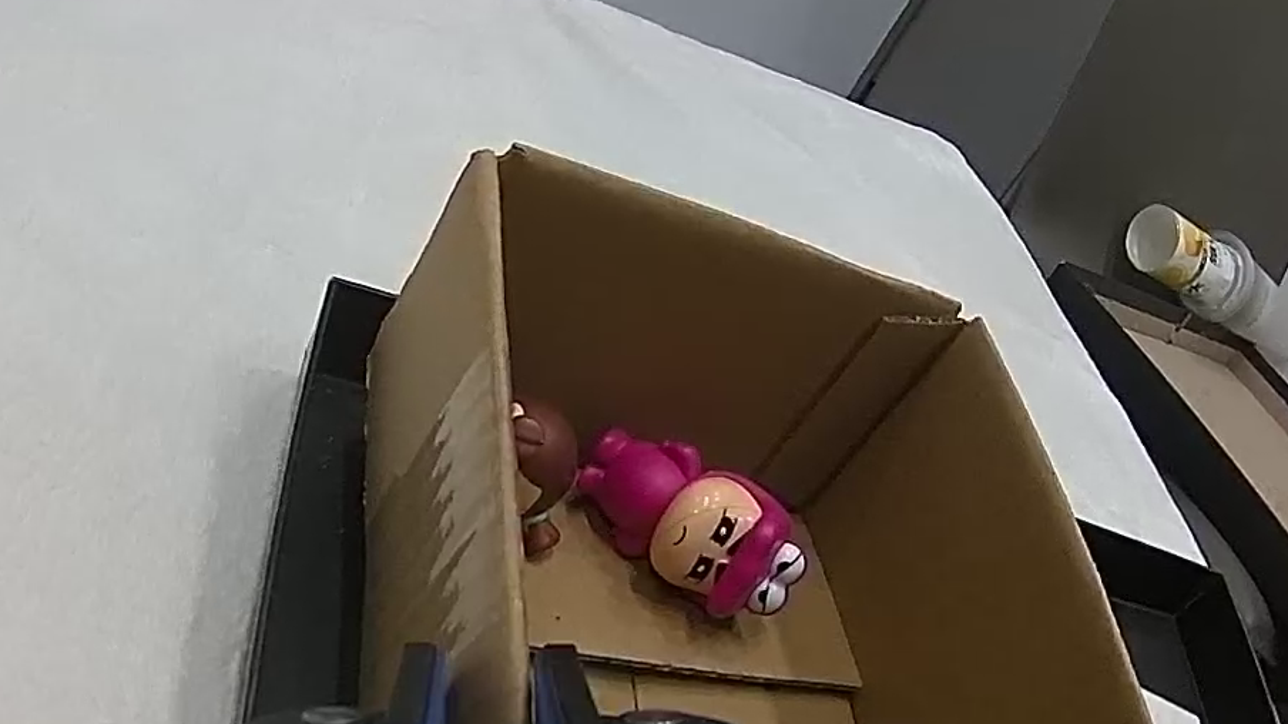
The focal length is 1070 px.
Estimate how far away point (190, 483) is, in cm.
27.7
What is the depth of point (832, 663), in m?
0.28
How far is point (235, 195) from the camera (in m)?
0.37
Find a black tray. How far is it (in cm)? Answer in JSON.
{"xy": [1173, 607], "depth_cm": 41.8}
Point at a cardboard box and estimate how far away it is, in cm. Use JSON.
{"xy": [643, 311], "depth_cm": 27.3}
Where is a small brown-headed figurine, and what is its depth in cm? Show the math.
Pixel: (556, 472)
Edge pixels: (541, 403), (555, 546)
Apparent size = √((555 - 541)² + (546 - 403)²) = 144 px
Physical size ≈ 3.9 cm
Distance = focal length · physical size / apparent size = 1070 · 3.9 / 144 = 29.0 cm
